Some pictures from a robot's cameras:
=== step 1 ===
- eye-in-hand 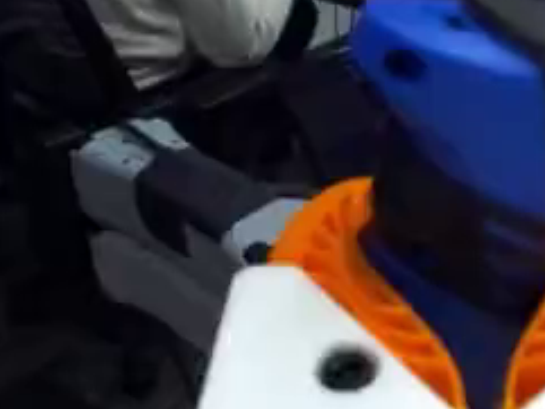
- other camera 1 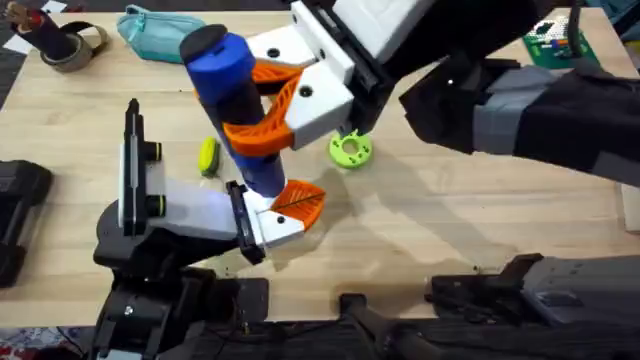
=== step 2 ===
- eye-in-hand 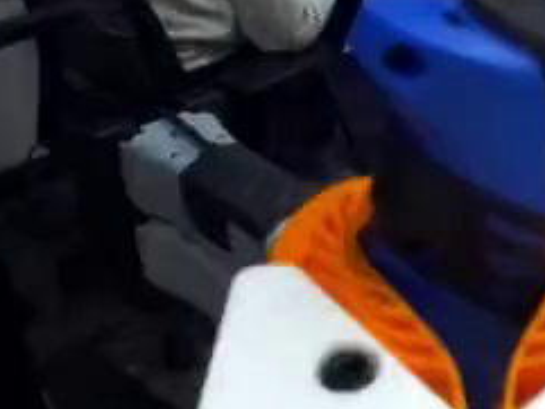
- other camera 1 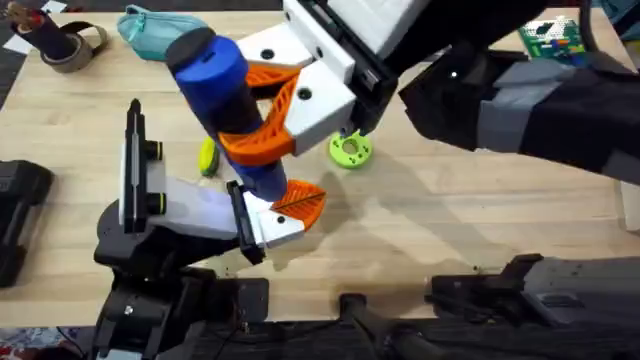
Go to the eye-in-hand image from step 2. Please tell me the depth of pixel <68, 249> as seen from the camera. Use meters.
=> It's 2.35 m away.
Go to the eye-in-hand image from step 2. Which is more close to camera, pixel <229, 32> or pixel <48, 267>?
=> Pixel <229, 32> is closer to the camera.
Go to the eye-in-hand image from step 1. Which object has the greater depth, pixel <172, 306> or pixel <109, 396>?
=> I think pixel <109, 396>.
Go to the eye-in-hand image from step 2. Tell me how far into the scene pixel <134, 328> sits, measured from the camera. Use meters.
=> Maybe 2.07 m.
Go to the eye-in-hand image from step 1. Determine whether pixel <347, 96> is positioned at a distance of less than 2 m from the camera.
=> Yes.
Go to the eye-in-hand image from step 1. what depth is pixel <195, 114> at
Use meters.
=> Somewhere near 1.58 m.
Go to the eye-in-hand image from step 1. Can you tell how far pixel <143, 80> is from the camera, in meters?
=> It's roughly 1.64 m from the lens.
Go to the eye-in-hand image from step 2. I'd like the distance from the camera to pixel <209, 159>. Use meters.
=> Approximately 0.53 m.
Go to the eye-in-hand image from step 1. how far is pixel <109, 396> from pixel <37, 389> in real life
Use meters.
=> That's roughly 0.16 m.
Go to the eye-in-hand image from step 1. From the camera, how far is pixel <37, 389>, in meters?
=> The depth is 1.98 m.
